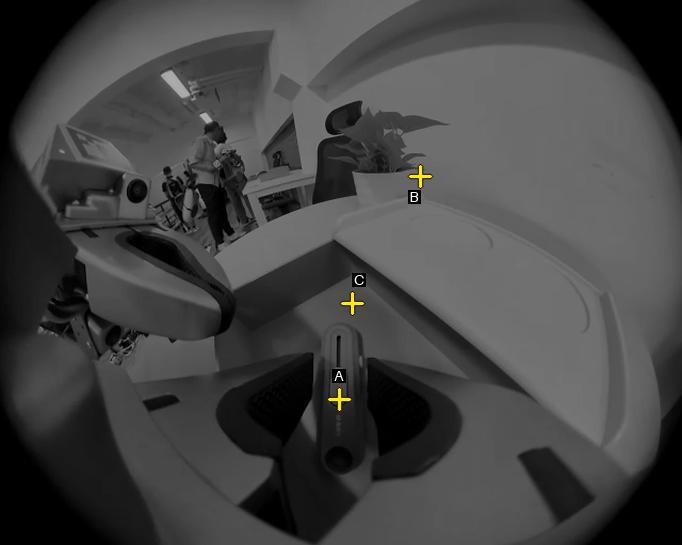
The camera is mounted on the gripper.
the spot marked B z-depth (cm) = 64.4
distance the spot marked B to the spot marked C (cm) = 77.6
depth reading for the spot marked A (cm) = 8.6
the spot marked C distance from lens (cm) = 17.3
